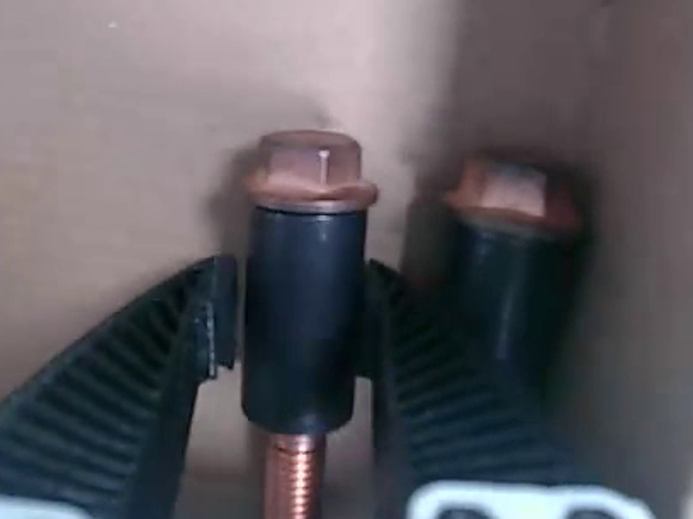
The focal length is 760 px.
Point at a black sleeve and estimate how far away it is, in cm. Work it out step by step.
Location: (298, 355)
Opposite edges: (299, 435), (308, 214)
Apparent size = sqrt((308 - 299)^2 + (435 - 214)^2) = 221 px
Physical size: about 3.5 cm
Distance = focal length * physical size / apparent size = 760 * 3.5 / 221 = 12.0 cm
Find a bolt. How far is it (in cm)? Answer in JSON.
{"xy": [308, 170], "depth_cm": 11.4}
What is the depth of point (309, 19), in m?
0.125
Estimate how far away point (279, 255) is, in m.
0.117
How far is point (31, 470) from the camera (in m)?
0.084
